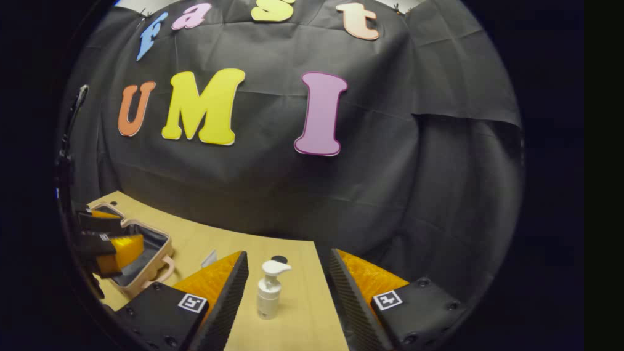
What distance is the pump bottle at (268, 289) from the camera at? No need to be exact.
Maybe 34 cm.
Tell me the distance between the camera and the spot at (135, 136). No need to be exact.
62 cm, roughly.
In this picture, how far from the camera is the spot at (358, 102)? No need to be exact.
About 71 cm.
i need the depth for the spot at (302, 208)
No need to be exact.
Roughly 77 cm.
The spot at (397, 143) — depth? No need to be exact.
Depth: 77 cm.
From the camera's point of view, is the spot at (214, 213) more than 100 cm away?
No
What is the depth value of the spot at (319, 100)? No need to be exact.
Roughly 68 cm.
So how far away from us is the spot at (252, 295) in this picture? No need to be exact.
Looks like 44 cm.
